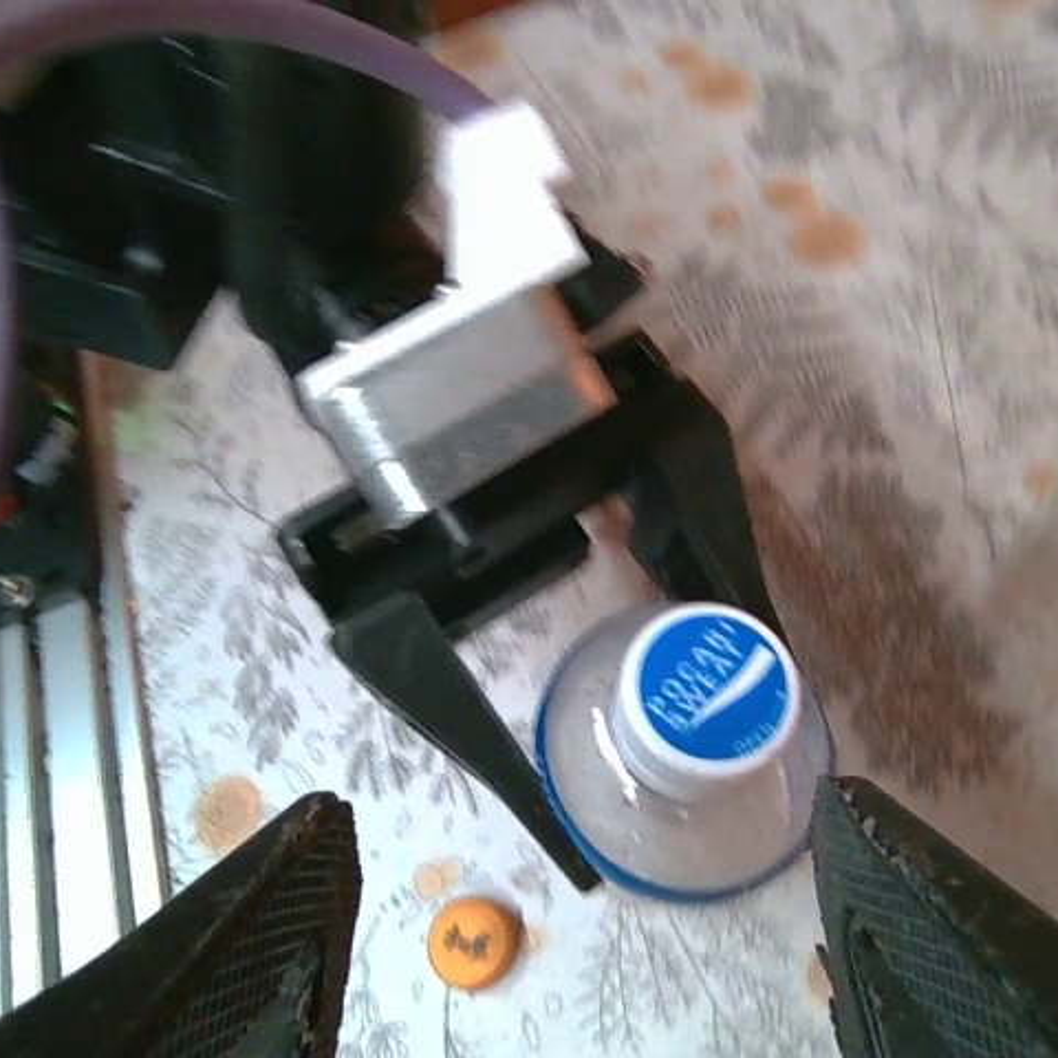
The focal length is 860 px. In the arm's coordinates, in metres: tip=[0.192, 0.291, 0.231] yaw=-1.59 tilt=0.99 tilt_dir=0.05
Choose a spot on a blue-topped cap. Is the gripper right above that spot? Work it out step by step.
Blue-topped cap: at (708, 684)
Going straight down, the gripper lands at: (658, 956)
Offset right in the image ≈ 0.016 m
Offset up in the image ≈ 0.029 m
Image right, in the arm's axes = (cos(yaw), sin(yaw)) = (cos(-1.59), sin(-1.59)) = (-0.019, -1.000)
Image up, in the arm's axes = (-sin(yaw), cos(yaw)) = (1.000, -0.019)
Move = offset right * image right + offset up * image up = 0.016 * (-0.019, -1.000) + 0.029 * (1.000, -0.019) = (0.029, -0.017) m
New position = tip + move = (0.192, 0.291) + (0.029, -0.017) = (0.221, 0.274) m
Distance to move = sqrt(0.029^2 + (-0.017)^2) = 0.034 m
Lined up (within 0.02 m)? 0.034 >= 0.02, so no
